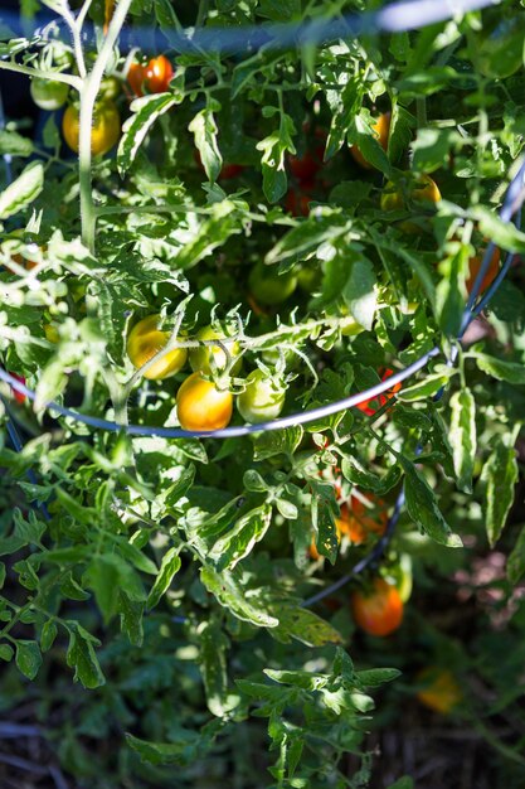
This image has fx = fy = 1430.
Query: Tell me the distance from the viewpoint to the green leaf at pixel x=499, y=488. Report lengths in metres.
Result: 0.734
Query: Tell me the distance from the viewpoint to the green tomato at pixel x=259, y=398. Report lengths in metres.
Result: 0.689
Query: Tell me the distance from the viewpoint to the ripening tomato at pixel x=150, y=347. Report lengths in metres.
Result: 0.697
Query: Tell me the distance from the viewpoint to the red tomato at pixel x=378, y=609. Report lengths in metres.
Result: 0.869
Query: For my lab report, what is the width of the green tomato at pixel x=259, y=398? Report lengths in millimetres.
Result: 25
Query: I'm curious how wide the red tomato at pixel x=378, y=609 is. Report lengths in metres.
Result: 0.031
